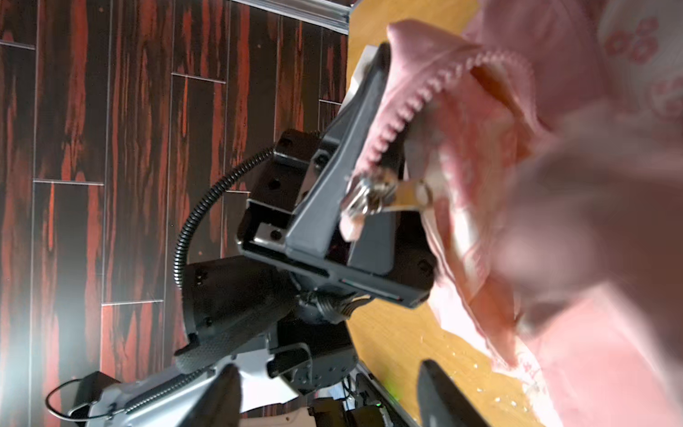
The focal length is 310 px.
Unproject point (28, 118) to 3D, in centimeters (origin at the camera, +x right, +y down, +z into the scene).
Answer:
(-58.1, -16.5, 53.0)

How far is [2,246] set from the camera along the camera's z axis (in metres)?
0.53

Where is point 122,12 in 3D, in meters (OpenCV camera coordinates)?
(-0.442, -0.378, 0.580)

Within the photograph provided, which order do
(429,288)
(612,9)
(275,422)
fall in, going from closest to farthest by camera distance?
(429,288) < (612,9) < (275,422)

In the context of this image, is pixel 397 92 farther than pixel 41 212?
No

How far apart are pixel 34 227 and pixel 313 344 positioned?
64.4 centimetres

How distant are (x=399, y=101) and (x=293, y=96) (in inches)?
27.86

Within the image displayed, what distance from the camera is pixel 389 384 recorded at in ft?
1.75

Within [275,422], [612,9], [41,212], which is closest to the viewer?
[612,9]

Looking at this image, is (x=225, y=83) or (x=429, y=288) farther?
(x=225, y=83)

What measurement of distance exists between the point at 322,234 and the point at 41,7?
77.7cm

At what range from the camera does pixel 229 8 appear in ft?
2.18

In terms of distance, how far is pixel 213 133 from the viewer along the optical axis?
0.67 m

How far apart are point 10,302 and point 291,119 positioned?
2.130 ft

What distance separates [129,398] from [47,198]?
513 mm

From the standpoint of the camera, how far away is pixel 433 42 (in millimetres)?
91

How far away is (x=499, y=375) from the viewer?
34.5 cm

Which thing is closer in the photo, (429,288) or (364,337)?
(429,288)

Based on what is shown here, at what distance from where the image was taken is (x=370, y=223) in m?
0.12

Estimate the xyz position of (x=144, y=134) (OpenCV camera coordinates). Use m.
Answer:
(-0.411, -0.155, 0.610)

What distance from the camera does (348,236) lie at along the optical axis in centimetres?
11.7

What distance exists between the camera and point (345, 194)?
110 millimetres

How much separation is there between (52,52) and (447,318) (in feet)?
2.57
